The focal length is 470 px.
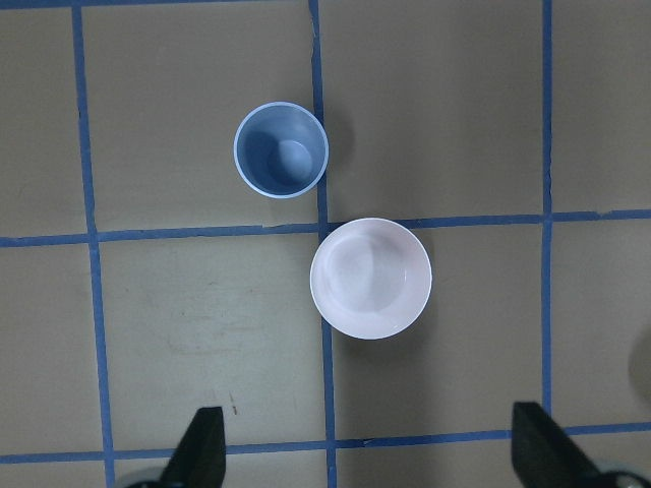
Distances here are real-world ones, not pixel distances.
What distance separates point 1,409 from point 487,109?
605 mm

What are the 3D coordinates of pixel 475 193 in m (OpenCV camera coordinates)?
(0.156, -0.055, 0.499)

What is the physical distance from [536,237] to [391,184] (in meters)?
0.166

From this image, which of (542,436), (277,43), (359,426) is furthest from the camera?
(359,426)

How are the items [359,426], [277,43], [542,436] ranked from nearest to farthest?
[542,436], [277,43], [359,426]

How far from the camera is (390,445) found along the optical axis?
51.7 centimetres

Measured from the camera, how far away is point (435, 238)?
19.73 inches

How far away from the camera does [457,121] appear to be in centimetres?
49.3

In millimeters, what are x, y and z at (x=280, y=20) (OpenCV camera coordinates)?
(-49, -230, 480)

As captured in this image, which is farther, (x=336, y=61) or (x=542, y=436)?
(x=336, y=61)

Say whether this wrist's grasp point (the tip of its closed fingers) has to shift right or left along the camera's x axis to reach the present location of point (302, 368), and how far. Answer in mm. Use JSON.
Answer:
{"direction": "left", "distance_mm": 40}

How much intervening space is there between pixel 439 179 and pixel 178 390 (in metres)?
0.358

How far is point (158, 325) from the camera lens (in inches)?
19.67

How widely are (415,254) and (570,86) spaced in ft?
0.798

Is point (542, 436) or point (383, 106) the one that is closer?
point (542, 436)

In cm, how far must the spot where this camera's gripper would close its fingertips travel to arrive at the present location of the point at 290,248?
34.6

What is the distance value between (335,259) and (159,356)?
0.701 feet

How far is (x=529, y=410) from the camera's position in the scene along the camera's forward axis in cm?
13.7

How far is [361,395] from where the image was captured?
0.512 metres

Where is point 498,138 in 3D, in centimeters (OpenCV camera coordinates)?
(17.9, -11.3, 49.5)

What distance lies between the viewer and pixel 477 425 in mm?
518

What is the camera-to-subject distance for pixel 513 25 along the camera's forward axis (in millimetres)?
487

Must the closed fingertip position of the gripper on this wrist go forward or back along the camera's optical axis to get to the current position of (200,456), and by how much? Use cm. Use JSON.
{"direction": "back", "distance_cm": 4.0}

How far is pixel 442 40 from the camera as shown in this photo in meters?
0.486

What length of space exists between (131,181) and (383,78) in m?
0.281

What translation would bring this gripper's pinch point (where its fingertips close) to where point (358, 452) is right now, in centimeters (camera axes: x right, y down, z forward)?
(2.1, 16.9, 35.6)
